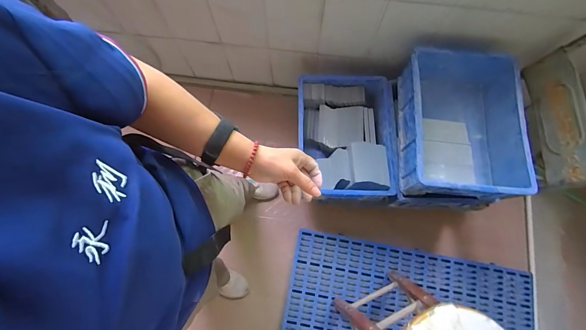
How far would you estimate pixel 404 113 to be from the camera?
1069 millimetres

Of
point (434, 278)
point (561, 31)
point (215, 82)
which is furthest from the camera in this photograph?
point (215, 82)

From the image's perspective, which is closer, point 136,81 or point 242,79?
point 136,81

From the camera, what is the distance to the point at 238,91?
4.959ft

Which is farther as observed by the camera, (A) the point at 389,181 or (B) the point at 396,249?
(B) the point at 396,249

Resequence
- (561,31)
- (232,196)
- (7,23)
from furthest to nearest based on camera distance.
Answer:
1. (561,31)
2. (232,196)
3. (7,23)

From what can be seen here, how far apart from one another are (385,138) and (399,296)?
0.65 m

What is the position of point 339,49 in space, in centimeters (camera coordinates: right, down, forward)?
(18.7, -46.1, 116.6)

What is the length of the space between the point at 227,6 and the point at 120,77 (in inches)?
34.97

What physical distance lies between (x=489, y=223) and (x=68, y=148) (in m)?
1.69

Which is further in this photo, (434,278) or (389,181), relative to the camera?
(434,278)

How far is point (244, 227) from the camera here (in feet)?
4.28

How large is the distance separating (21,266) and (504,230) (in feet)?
5.55

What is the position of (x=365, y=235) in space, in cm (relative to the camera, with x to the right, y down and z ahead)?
(38.5, 37.4, 155.7)

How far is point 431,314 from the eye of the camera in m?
0.63

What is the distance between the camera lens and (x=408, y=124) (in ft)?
3.26

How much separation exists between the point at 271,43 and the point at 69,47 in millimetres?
1053

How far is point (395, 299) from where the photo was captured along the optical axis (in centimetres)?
119.7

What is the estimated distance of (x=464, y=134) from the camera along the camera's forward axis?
0.99 meters

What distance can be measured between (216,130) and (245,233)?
96.7cm

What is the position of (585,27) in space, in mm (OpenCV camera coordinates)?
(921, -430, 916)

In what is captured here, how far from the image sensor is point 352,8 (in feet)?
3.17

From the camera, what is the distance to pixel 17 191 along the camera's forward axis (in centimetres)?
14.1
